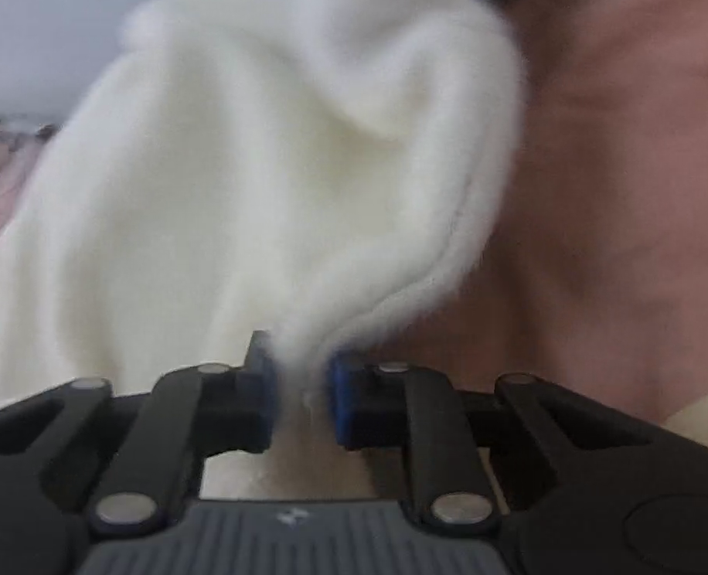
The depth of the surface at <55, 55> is 1.661 meters.
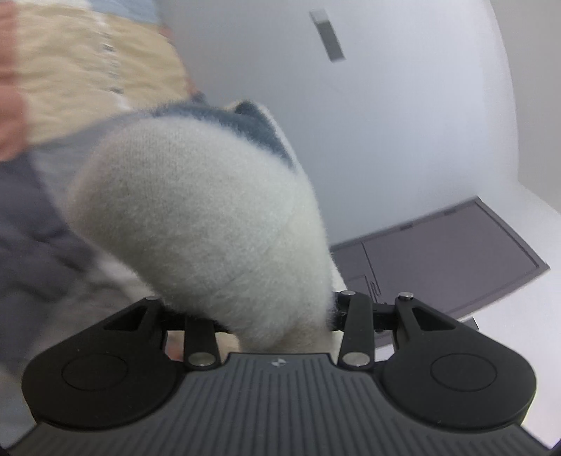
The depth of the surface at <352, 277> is 1.629 meters.
